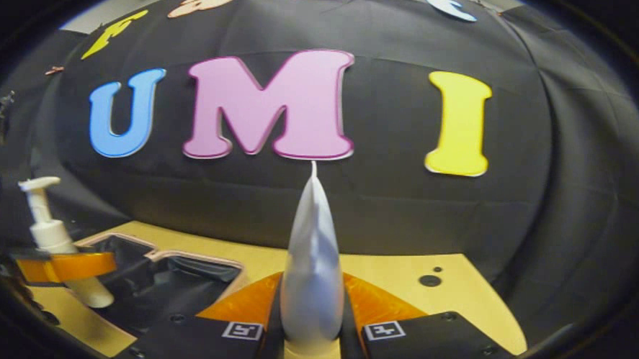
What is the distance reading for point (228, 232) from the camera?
0.519m

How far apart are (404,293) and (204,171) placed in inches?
21.03

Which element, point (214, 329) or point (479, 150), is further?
point (479, 150)

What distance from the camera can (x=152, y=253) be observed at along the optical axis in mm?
335

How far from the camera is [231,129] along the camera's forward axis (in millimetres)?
425

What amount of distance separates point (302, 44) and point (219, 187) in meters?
0.413

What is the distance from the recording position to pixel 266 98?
401 mm

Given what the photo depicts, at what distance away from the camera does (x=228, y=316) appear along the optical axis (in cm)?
7.2

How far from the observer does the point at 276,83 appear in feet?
1.285

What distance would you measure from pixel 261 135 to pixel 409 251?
1.532 ft

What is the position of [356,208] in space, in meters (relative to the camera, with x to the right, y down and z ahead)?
(0.081, 0.071, 0.465)

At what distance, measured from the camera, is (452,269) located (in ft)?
1.357

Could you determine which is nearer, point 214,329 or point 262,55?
point 214,329

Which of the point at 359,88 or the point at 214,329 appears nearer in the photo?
the point at 214,329

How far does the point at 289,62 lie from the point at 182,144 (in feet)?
1.087

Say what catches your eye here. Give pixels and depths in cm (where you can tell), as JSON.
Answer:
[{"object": "pump bottle", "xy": [52, 237]}, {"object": "open suitcase", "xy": [171, 279], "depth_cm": 30.4}]

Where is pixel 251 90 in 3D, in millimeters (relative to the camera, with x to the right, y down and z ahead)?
(-137, -214, 398)

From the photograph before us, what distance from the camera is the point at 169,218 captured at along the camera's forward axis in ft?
1.749
